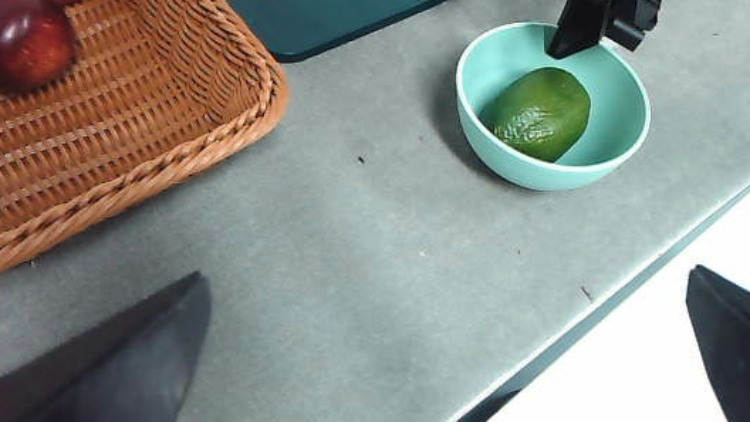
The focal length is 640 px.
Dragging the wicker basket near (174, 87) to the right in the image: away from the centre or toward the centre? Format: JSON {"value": "toward the centre"}
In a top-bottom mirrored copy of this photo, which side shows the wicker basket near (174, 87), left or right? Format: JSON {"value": "left"}
